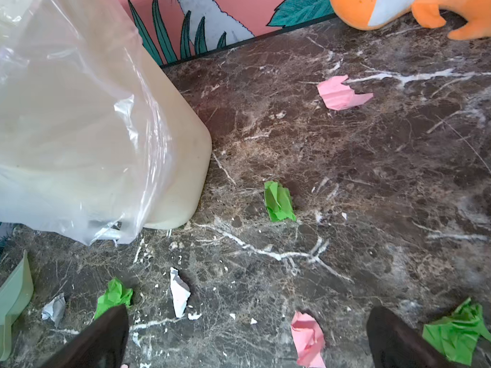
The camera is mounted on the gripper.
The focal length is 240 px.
Query: Camera's view: is leftward or rightward the way to push the green scrap @ (455,333) so it ends up touching the pink scrap @ (308,342)?
Result: leftward
Query: Which way in the image would the green scrap @ (455,333) need to slide to cover the pink scrap @ (308,342), left or right?
Result: left
